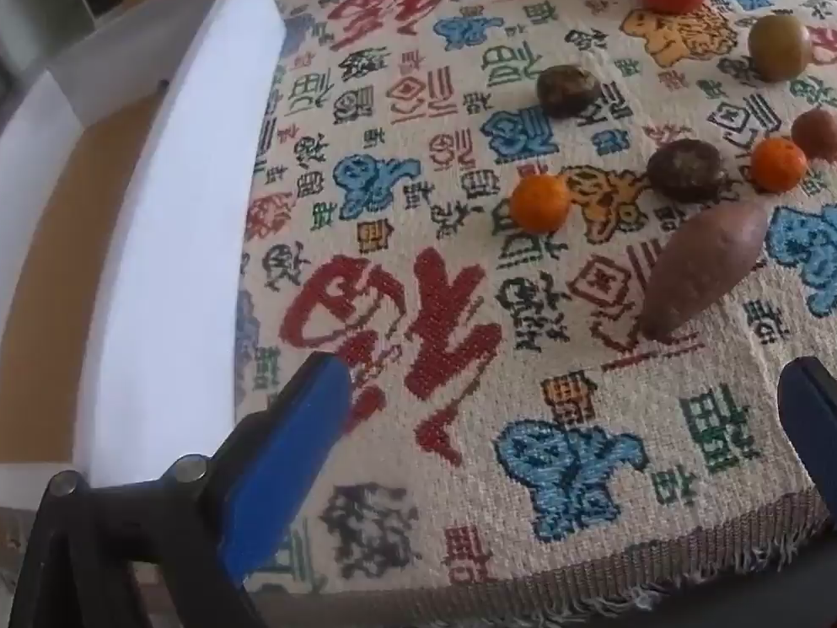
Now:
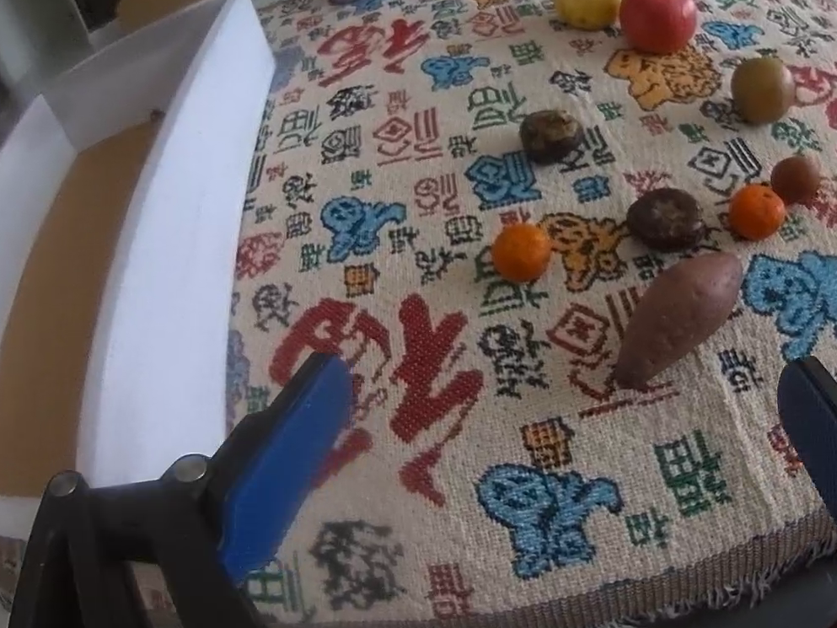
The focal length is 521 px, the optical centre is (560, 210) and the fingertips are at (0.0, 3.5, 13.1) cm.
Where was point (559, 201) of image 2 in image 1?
[577, 154]
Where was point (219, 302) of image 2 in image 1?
[228, 264]
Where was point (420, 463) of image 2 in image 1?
[436, 421]
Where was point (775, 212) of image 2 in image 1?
[797, 164]
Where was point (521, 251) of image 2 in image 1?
[540, 202]
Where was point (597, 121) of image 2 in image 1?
[613, 77]
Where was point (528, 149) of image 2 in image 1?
[545, 104]
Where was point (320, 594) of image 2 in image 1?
[330, 563]
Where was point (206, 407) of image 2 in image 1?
[213, 371]
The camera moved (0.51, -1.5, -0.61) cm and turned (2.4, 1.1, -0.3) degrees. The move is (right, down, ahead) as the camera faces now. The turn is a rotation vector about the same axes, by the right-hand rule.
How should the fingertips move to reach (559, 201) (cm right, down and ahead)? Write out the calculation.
Match in image 1: (577, 154)
Lens distortion: small
Corrected for the turn = (577, 154) rotated by (-2.4, -1.1, 0.3) degrees = (567, 176)
Shift in y = 176 − 201 = -25 px
Pixels from centre = 176 − 210 = -34 px
Depth = (focal length × move down − pixels from centre × move ahead) / shift = (521 × (-1.5) − (-34) × (-0.61)) / (-25) = (-781.5 − 20.74) / (-25) = -802.24 / (-25) = 32.1 cm
Right of the camera = (x − centre x) × depth / focal length = (559 − 560) × 32.1 / 521 = -0.1 cm
Down from the camera = (y − centre y) × depth / focal length = (201 − 210) × 32.1 / 521 = -0.6 cm
From the fingertips = (right, down, depth) − fingertips = (-0.1, -0.6, 32.1) − (0.0, 3.5, 13.1) = (-0.1, -4.1, 19.0) cm
If I closed now, would that point be between the fingertips? no
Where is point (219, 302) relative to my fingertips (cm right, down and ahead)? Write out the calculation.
Match in image 1: (228, 264)
Lens distortion: too large to triangulate
Depth by eye ≈ 26.6 cm
Right of the camera ≈ -20.9 cm
Down from the camera ≈ 5.6 cm
From the fingertips = (right, down, depth) − fingertips = (-20.9, 5.6, 26.6) − (0.0, 3.5, 13.1) = (-20.9, 2.1, 13.5) cm
If I closed now, would that point be between the fingertips? no
